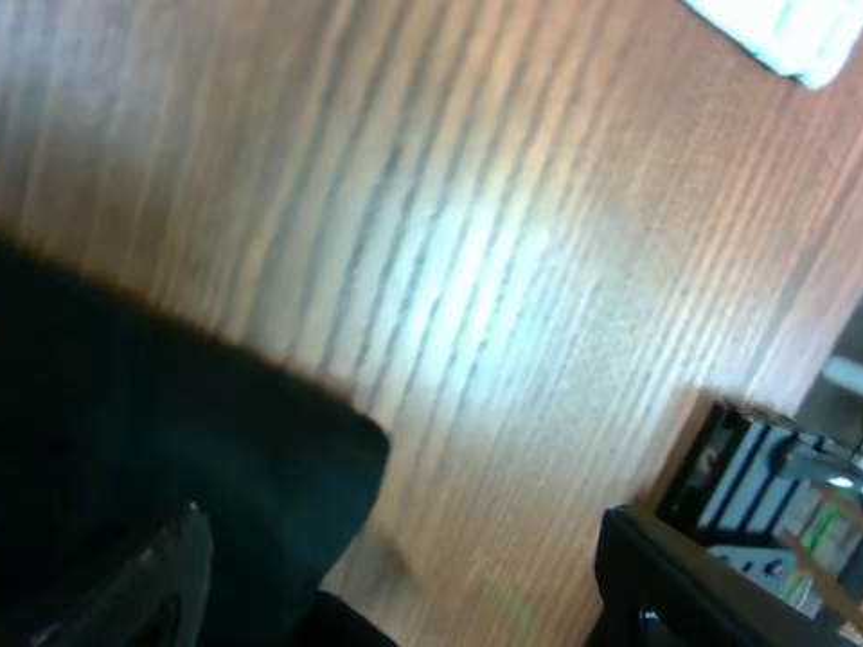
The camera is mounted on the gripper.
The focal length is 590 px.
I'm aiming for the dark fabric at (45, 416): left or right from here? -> left
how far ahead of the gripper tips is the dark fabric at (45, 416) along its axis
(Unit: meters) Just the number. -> 0.051
